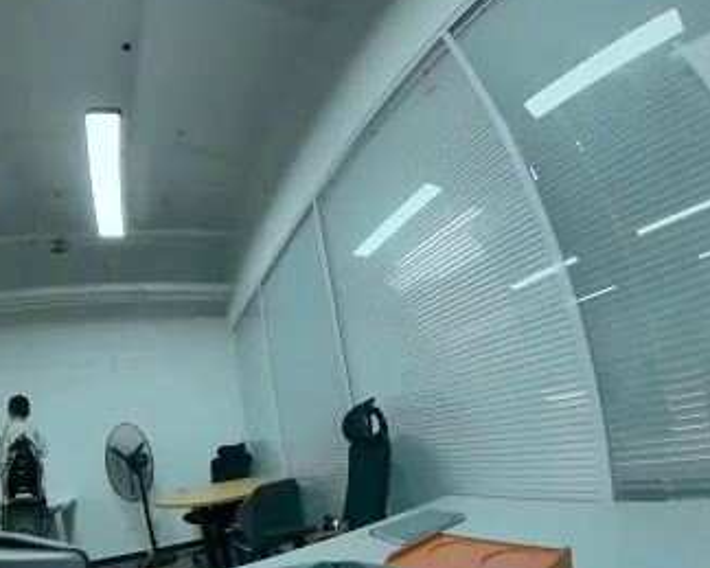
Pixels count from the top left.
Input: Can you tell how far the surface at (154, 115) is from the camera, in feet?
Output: 8.4 ft.
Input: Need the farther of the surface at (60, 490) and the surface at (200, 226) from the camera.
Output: The surface at (200, 226).
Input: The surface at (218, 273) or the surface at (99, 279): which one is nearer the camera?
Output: The surface at (99, 279).
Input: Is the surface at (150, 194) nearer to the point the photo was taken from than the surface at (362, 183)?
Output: No.
